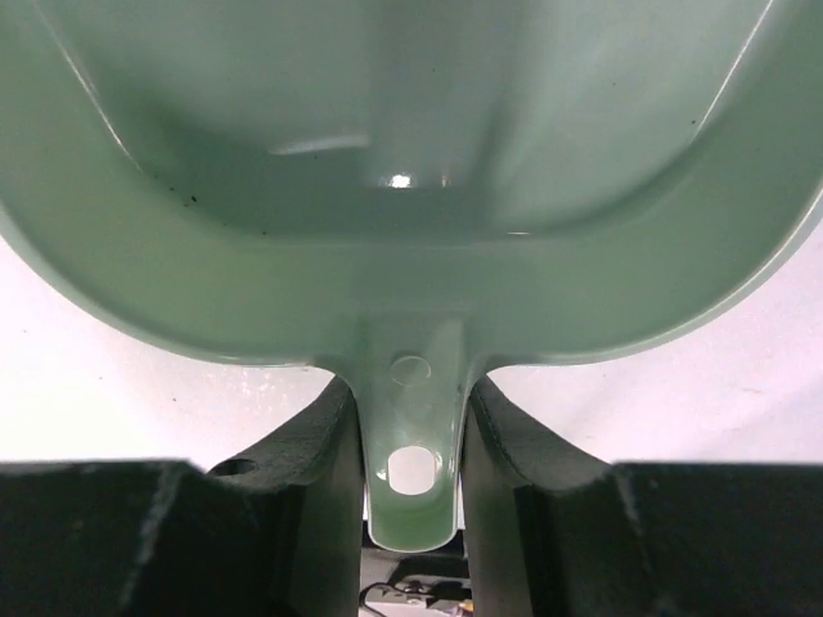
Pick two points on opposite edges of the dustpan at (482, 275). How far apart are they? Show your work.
Actual size: about 13.8 cm
Edge pixels: (41, 275), (767, 275)
Apparent size = 767 - 41 = 726 px
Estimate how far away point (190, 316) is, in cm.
10.5
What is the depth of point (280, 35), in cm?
9.1
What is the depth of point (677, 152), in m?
0.105
